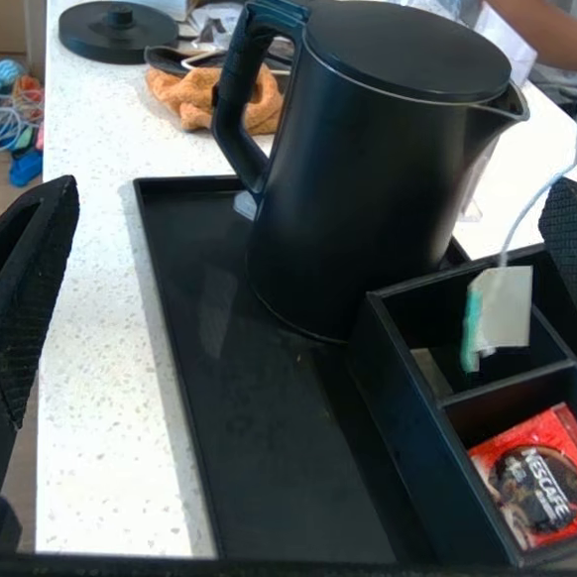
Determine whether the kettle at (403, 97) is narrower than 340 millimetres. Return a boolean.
true
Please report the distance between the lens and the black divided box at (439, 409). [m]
0.316 metres
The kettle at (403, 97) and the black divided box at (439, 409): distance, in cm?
15.8 centimetres
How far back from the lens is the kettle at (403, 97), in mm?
328 millimetres
